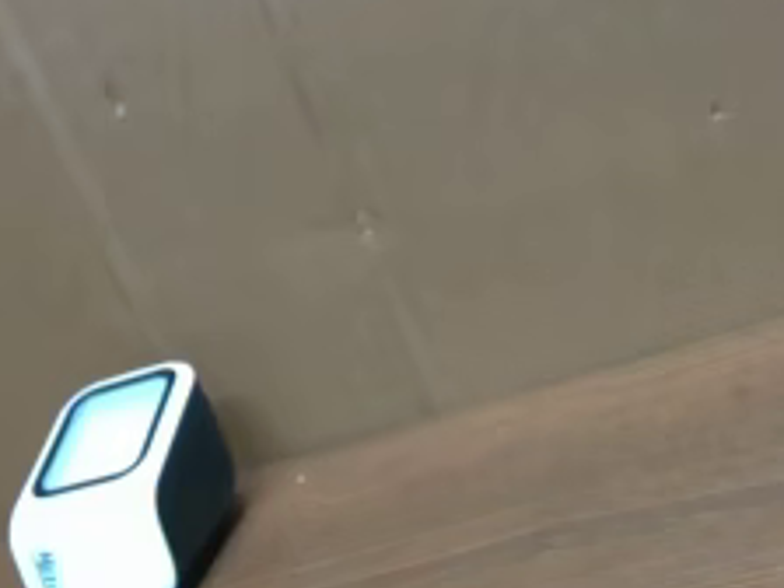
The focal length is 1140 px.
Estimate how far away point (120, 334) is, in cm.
67.6
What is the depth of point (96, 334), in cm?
67.9
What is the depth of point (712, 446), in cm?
51.5
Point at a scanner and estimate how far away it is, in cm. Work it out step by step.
Pixel: (124, 491)
Endpoints: (9, 535), (228, 462)
Size in pixels = sqrt((228 - 9)^2 + (535 - 462)^2) = 231 px
True size: about 11.9 cm
Distance from the camera = focal length * true size / size in pixels = 1140 * 11.9 / 231 = 58.7 cm
